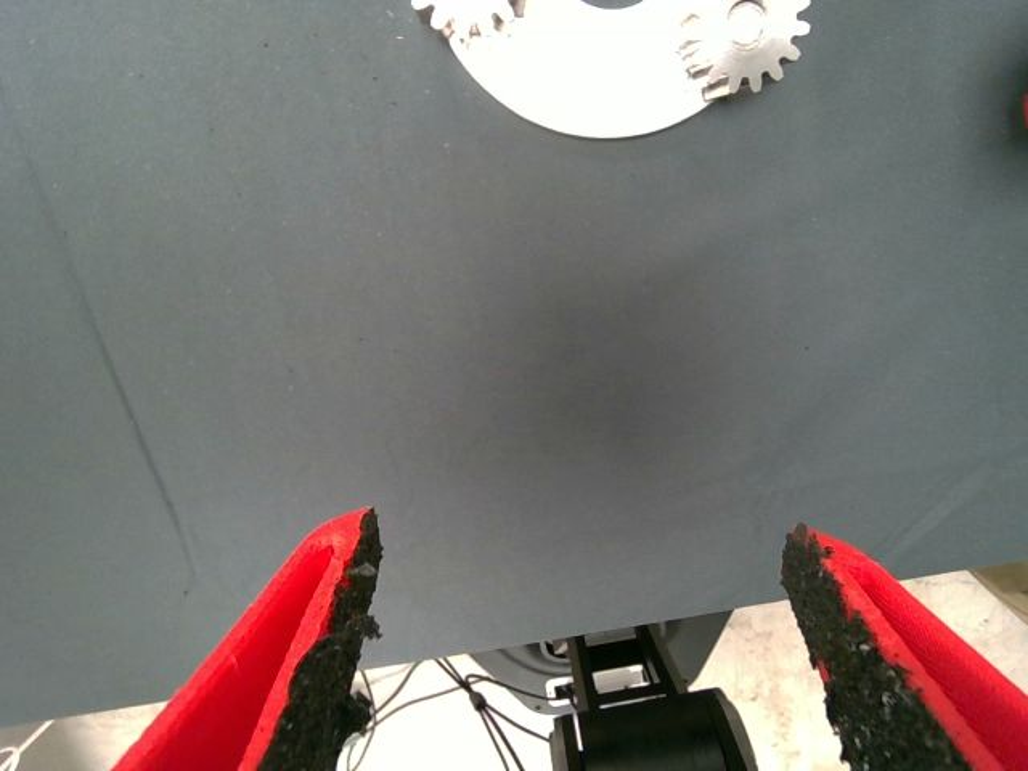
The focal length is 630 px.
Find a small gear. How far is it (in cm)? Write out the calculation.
Pixel: (741, 39)
Endpoints: (681, 50), (799, 50)
Size in pixels = 799 - 681 = 118 px
True size ~ 4.5 cm
Depth = focal length * true size / size in pixels = 630 * 4.5 / 118 = 24.0 cm
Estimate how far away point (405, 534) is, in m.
0.31
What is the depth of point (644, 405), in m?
0.29
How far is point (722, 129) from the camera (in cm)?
25.2
